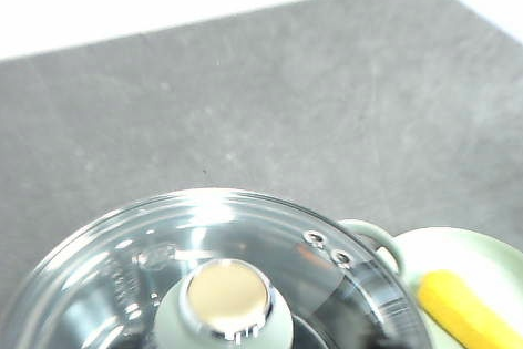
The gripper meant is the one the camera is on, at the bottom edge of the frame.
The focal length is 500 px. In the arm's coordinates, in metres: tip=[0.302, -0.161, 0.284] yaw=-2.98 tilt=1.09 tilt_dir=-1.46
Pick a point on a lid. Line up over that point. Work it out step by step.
Lid: at (250, 300)
Going straight down, the gripper lands: below the picture
Error right in the picture ≈ 0.005 m
Error up in the picture ≈ 0.067 m
Picture right, in the arm's axes = (cos(yaw), sin(yaw)) = (cos(-2.98), sin(-2.98)) = (-0.987, -0.161)
Picture up, in the arm's axes = (-sin(yaw), cos(yaw)) = (0.161, -0.987)
Move = error right × picture right + error up × picture up = 0.005 × (-0.987, -0.161) + 0.067 × (0.161, -0.987) = (0.006, -0.067) m
Goal = tip + move = (0.302, -0.161) + (0.006, -0.067) = (0.308, -0.228) m
Distance to move = √(0.006² + (-0.067)²) = 0.067 m
Lined up before moving (within 0.02 m)? 0.067 ≥ 0.02, so no
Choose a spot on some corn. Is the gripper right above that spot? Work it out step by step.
Corn: at (444, 297)
Going straight down, the gripper lands: below the picture
Error right in the picture ≈ 0.184 m
Error up in the picture ≈ 0.187 m
Picture right, in the arm's axes = (cos(yaw), sin(yaw)) = (cos(-2.98), sin(-2.98)) = (-0.987, -0.161)
Picture up, in the arm's axes = (-sin(yaw), cos(yaw)) = (0.161, -0.987)
Move = error right × picture right + error up × picture up = 0.184 × (-0.987, -0.161) + 0.187 × (0.161, -0.987) = (-0.152, -0.214) m
Goal = tip + move = (0.302, -0.161) + (-0.152, -0.214) = (0.150, -0.375) m
Distance to move = √((-0.152)² + (-0.214)²) = 0.262 m
Lined up (within 0.02 m)? 0.262 ≥ 0.02, so no
